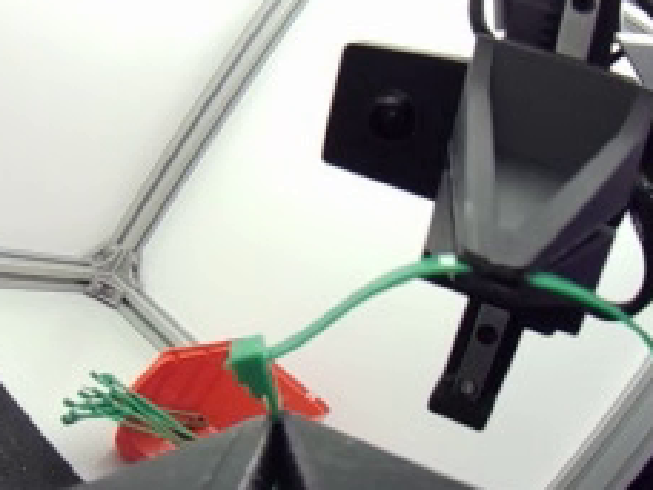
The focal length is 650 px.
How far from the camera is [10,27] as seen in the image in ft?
1.98

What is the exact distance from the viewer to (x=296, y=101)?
0.93 meters

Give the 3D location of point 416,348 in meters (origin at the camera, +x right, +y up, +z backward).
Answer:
(0.119, -0.134, -0.839)

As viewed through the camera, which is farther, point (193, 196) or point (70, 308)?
point (193, 196)

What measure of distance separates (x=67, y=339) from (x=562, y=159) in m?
0.74

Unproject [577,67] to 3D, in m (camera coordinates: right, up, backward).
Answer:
(0.063, 0.044, -0.149)

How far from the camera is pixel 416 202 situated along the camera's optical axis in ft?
2.81

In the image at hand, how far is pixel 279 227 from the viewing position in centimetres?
91.6

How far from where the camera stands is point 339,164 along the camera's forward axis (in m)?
0.22

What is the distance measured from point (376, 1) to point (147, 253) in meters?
0.52

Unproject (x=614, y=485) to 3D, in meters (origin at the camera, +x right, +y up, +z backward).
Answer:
(0.356, -0.289, -0.702)

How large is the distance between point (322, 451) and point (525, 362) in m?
0.76

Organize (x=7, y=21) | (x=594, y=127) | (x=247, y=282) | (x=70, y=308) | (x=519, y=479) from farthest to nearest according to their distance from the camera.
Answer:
1. (x=247, y=282)
2. (x=70, y=308)
3. (x=519, y=479)
4. (x=7, y=21)
5. (x=594, y=127)

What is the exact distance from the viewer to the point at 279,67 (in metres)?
0.94

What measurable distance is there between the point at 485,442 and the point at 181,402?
1.273ft

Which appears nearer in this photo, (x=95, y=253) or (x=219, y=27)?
(x=219, y=27)

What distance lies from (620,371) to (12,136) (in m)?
0.80

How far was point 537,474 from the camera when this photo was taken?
0.77 m

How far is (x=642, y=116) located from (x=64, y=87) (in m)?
0.72

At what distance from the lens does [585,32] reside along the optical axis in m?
0.16

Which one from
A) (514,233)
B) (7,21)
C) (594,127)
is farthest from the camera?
(7,21)

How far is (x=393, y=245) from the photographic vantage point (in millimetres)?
862

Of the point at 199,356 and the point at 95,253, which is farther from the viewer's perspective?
the point at 95,253
